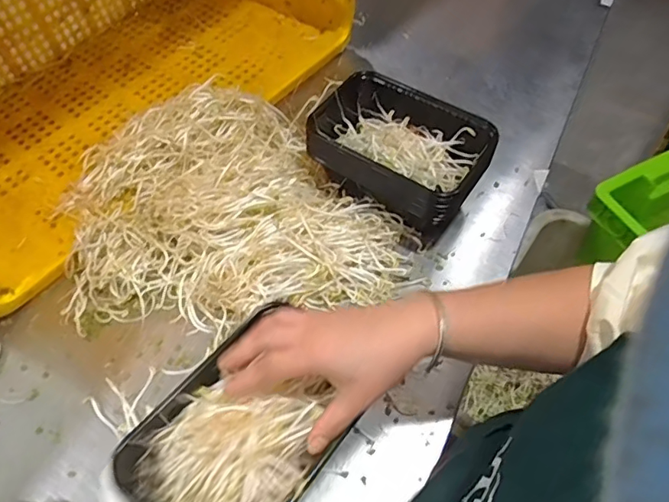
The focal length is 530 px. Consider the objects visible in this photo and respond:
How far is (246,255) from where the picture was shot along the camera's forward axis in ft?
1.770

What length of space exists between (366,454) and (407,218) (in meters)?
0.251

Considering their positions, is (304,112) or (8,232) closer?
(8,232)

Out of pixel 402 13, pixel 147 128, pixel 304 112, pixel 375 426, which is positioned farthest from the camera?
pixel 402 13

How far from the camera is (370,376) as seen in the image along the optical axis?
13.95 inches

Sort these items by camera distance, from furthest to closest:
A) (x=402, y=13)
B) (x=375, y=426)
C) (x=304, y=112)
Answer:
(x=402, y=13), (x=304, y=112), (x=375, y=426)

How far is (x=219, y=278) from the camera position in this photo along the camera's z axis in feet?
1.719

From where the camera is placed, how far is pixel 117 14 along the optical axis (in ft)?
2.634

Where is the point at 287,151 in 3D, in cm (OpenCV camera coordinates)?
(-5.9, -12.3, 64.9)

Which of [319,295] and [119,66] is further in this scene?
[119,66]

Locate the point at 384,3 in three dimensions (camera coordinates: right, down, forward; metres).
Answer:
(0.104, -0.519, 1.102)

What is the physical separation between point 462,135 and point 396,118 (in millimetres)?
80

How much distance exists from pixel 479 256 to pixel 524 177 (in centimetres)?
13.4

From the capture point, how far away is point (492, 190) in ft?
2.075

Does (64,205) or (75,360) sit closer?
(75,360)

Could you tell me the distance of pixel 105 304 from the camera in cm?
55.0

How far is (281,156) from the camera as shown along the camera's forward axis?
0.636m

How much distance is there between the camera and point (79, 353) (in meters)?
0.527

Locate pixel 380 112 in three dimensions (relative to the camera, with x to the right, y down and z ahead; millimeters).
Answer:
(54, -165, 624)

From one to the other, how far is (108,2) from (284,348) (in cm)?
67.9

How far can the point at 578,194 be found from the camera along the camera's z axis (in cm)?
173.7

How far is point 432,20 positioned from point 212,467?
3.141 feet
